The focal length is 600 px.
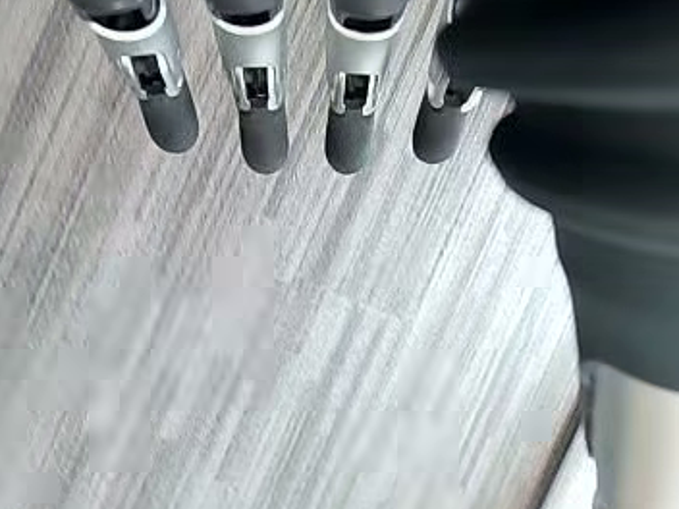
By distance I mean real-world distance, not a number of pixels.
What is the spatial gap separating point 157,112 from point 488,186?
0.86 m

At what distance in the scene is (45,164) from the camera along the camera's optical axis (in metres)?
0.53

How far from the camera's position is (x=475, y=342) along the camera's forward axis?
1.05 metres

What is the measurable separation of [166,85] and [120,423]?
578 millimetres

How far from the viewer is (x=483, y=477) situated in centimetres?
119.8

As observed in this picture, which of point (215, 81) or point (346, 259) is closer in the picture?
point (215, 81)

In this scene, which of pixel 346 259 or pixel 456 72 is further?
pixel 346 259

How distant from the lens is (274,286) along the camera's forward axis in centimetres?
73.0

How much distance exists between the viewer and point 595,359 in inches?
3.61

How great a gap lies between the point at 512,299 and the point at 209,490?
629 millimetres

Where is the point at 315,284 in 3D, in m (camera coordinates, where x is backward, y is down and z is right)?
(-0.772, 0.039, -0.031)

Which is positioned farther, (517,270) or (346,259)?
(517,270)

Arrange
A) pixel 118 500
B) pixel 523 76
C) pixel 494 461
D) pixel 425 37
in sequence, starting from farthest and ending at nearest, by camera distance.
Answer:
pixel 494 461
pixel 425 37
pixel 118 500
pixel 523 76

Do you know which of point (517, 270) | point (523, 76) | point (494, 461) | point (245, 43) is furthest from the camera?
point (494, 461)

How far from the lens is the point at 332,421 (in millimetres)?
859

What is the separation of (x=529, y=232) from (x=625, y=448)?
1.01 metres

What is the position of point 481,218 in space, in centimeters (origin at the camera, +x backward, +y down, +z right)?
(-96.6, -5.6, 22.6)

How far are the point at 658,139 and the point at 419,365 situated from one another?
0.92 meters

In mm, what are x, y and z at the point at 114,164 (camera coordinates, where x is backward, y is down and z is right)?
(-572, -82, -209)

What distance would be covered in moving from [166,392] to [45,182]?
0.856ft

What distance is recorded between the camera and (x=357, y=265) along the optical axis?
2.667 feet

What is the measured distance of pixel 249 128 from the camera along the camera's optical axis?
0.17 metres

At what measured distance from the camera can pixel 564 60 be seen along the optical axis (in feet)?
0.20
